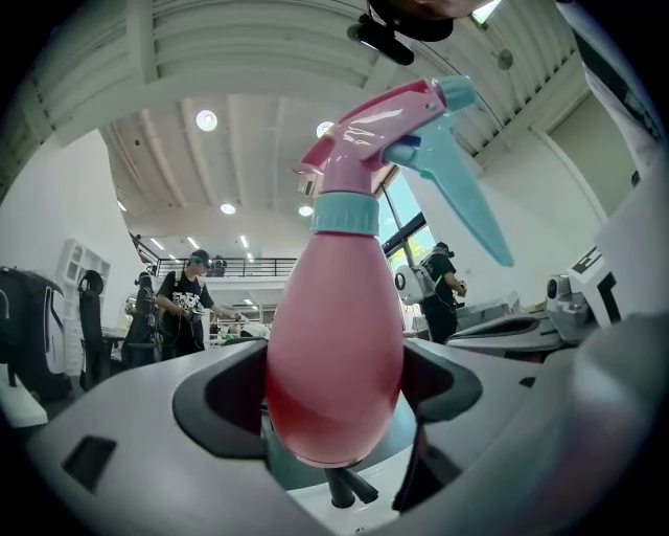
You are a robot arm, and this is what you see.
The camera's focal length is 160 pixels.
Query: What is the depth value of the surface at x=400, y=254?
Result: Estimated at 148.4 inches.
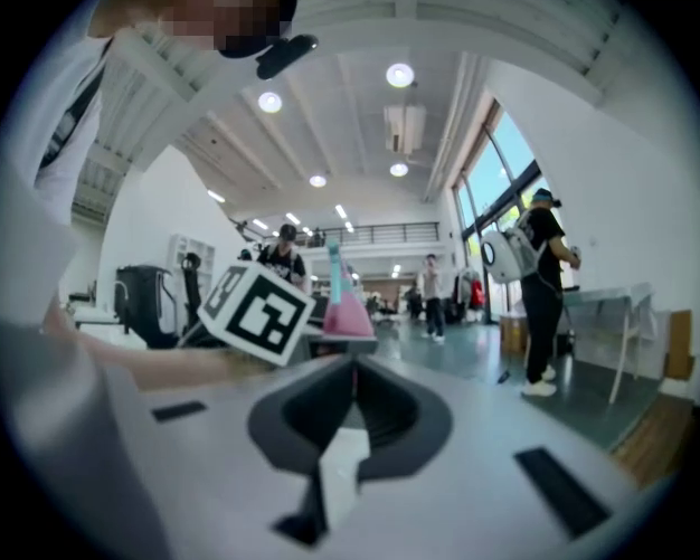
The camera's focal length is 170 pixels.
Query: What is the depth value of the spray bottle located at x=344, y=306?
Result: Estimated at 8.6 inches.
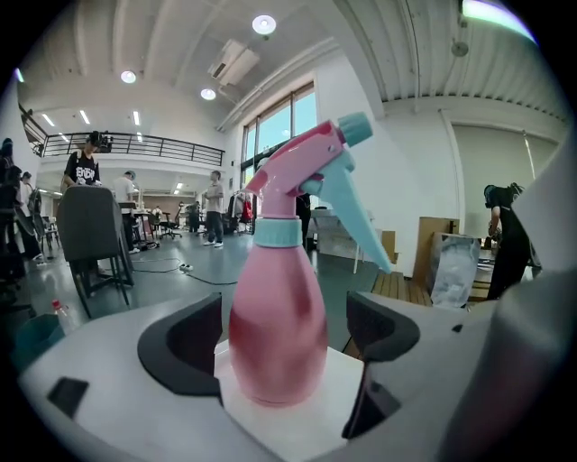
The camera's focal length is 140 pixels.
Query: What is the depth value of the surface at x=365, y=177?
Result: Estimated at 76.3 inches.
